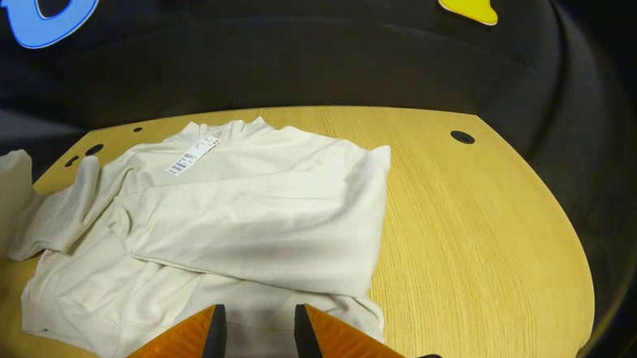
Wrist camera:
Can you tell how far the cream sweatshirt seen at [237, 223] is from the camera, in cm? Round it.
Roughly 27 centimeters
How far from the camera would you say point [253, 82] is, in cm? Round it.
Roughly 52 centimeters
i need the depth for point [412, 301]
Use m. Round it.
Roughly 0.22 meters
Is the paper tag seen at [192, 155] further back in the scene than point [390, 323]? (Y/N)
Y
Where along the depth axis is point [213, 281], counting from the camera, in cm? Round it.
Roughly 20 centimeters
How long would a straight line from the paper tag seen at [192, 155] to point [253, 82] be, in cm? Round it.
Roughly 23 centimeters
